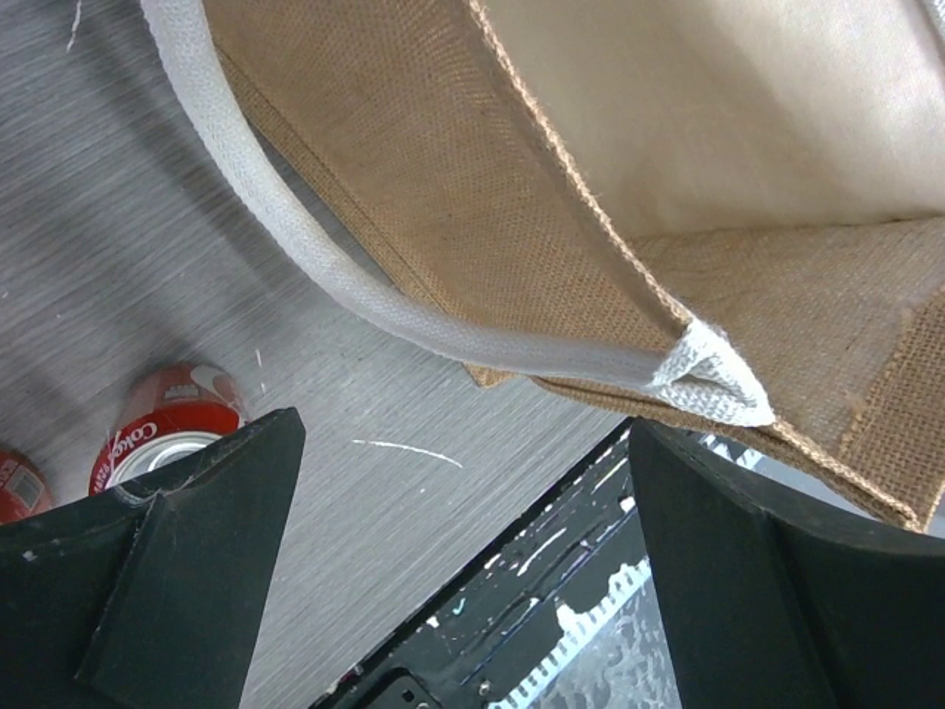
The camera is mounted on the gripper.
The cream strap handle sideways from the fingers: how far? Right by 0.055 metres.
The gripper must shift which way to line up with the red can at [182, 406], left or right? Left.
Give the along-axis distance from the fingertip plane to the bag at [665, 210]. 0.195 metres.
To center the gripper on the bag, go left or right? Right.
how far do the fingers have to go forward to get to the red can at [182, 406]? 0.040 metres.
